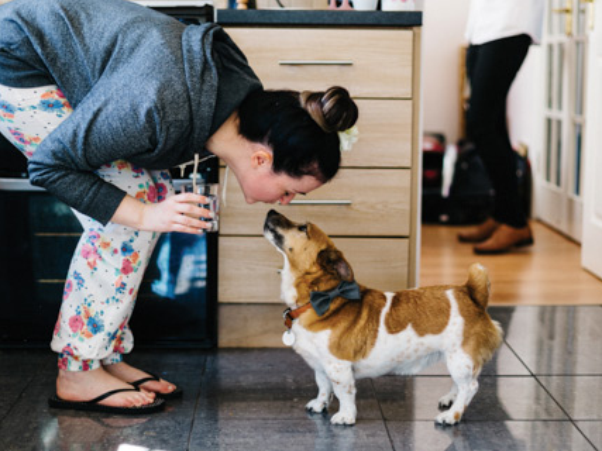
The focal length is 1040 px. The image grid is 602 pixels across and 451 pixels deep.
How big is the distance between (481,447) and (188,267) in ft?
3.55

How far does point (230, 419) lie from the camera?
91.7 inches

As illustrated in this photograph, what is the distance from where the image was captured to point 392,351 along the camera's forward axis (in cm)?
227

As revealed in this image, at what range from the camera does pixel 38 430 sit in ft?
7.36

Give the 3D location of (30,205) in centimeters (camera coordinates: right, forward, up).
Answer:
(-74, 285, 6)

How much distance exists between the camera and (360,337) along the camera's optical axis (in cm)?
226

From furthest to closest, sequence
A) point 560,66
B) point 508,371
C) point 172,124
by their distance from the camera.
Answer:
point 560,66, point 508,371, point 172,124

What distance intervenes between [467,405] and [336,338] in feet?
1.14

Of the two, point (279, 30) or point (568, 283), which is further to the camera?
point (568, 283)

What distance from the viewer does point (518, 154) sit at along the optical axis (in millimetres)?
5571

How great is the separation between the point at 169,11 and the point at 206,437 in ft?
3.88

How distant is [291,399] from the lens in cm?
248

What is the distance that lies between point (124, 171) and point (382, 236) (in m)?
0.92

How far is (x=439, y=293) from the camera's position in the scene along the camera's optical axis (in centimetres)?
231

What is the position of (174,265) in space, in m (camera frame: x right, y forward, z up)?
(-0.35, 2.91, -0.11)

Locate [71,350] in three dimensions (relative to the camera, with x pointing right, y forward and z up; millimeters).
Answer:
(-526, 2377, -285)

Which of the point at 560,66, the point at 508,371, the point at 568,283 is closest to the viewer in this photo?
the point at 508,371

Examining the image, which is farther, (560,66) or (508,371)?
(560,66)

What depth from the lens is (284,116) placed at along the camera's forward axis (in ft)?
6.60

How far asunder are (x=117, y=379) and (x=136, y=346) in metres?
0.52

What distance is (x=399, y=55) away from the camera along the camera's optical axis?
285 centimetres

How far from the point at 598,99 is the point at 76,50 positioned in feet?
8.20
